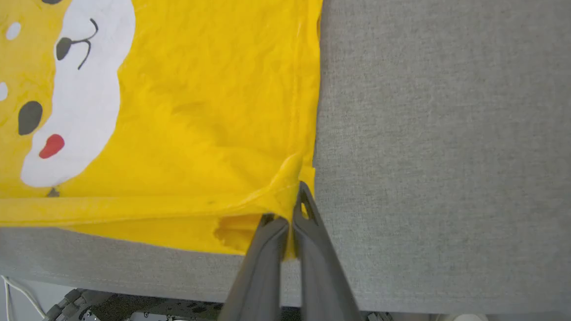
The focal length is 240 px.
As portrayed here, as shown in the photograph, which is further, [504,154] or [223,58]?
[223,58]

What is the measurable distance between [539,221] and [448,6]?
0.444ft

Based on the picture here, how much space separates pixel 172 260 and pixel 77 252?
0.312ft

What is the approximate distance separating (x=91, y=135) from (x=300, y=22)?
0.17m

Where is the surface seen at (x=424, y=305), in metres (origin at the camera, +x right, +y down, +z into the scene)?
(0.085, 0.089, 0.145)

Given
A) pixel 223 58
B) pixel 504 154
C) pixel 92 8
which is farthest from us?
pixel 92 8

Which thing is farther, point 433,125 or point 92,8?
point 92,8

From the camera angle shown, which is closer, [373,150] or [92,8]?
[373,150]

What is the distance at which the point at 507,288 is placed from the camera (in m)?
0.14

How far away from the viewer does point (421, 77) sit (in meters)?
0.14

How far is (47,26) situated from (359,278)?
12.34 inches

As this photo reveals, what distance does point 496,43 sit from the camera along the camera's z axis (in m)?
0.13

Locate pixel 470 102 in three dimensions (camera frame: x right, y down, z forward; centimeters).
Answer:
(10.5, -3.3, 13.2)

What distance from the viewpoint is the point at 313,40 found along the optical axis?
0.15 meters

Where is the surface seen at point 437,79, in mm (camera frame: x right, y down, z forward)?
(88, -47, 136)

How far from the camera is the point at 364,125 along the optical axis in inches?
5.63

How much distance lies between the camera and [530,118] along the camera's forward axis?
12.6cm

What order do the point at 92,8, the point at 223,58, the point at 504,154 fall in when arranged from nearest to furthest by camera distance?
the point at 504,154 → the point at 223,58 → the point at 92,8

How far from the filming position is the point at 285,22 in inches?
6.02

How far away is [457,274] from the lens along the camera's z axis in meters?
0.14

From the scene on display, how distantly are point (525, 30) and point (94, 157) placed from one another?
28.9 centimetres

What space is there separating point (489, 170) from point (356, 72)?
0.309ft

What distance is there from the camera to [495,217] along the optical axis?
0.431 feet
